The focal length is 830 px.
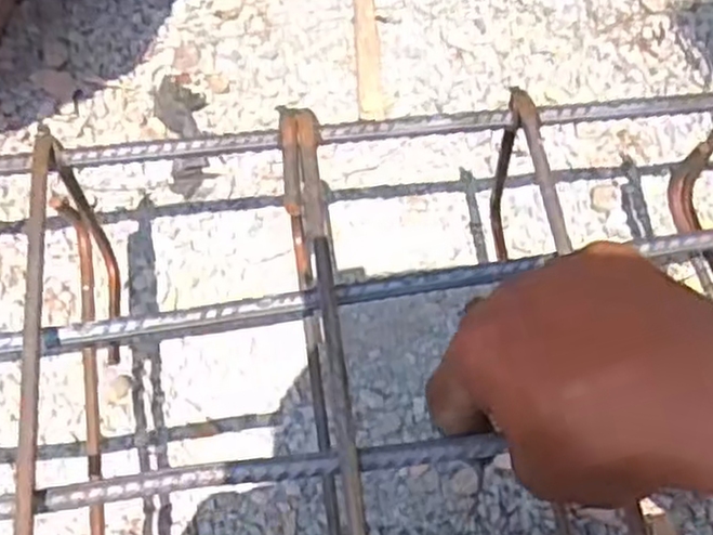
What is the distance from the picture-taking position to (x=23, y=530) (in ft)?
0.968

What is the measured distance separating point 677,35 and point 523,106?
1.078 feet

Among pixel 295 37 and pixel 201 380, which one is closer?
pixel 201 380

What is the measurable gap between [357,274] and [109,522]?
0.718 ft

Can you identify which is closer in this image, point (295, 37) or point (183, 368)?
point (183, 368)

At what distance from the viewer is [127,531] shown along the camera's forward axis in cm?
48.5

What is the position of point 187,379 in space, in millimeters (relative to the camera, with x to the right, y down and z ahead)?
(-106, 70, 524)

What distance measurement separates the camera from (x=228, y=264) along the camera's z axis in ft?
1.833

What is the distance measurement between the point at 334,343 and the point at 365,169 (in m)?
0.275

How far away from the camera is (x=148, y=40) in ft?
2.053

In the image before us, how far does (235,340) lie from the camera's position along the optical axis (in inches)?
21.14

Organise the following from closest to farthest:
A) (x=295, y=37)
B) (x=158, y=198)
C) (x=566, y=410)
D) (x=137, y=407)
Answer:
(x=566, y=410), (x=137, y=407), (x=158, y=198), (x=295, y=37)

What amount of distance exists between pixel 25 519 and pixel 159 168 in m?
0.327

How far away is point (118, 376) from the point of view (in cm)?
51.8

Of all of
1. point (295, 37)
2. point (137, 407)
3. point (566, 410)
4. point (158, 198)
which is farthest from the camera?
point (295, 37)

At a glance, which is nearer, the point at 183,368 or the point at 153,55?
the point at 183,368

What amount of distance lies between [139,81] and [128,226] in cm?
11.8

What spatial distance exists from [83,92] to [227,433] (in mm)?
271

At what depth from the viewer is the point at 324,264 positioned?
0.357m

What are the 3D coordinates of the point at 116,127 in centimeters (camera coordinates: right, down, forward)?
(-17.0, -9.9, 58.7)

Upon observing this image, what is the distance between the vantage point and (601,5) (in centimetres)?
66.9

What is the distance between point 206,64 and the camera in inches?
24.54

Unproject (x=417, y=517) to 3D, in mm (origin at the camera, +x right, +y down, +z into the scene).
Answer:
(36, 148, 498)
